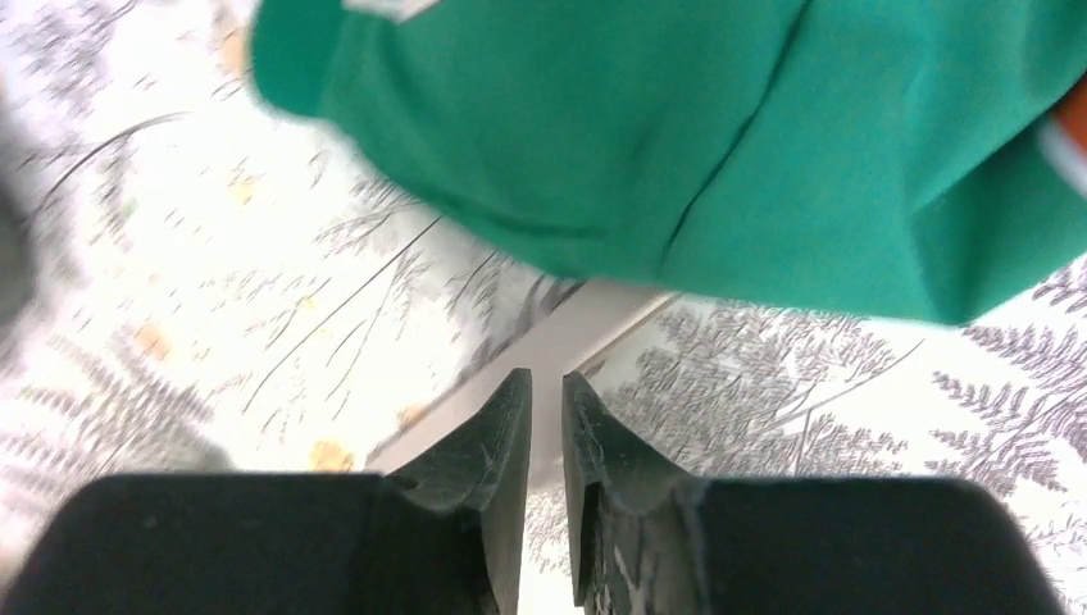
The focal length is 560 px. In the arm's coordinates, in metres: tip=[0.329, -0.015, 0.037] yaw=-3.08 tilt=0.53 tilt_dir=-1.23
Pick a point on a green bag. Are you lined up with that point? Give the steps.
Green bag: at (772, 153)
Where the gripper would land: (563, 331)
Gap right in the image ~ 0.056 m
Gap up in the image ~ 0.058 m
Image right, in the arm's axes = (cos(yaw), sin(yaw)) = (cos(-3.08), sin(-3.08)) = (-0.998, -0.062)
Image up, in the arm's axes = (-sin(yaw), cos(yaw)) = (0.062, -0.998)
Move = gap right * image right + gap up * image up = 0.056 * (-0.998, -0.062) + 0.058 * (0.062, -0.998) = (-0.052, -0.061) m
New position = tip + move = (0.329, -0.015) + (-0.052, -0.061) = (0.277, -0.076) m
Length of the move = sqrt((-0.052)**2 + (-0.061)**2) = 0.080 m
Lined up (within 0.02 m)? 0.080 >= 0.02, so no
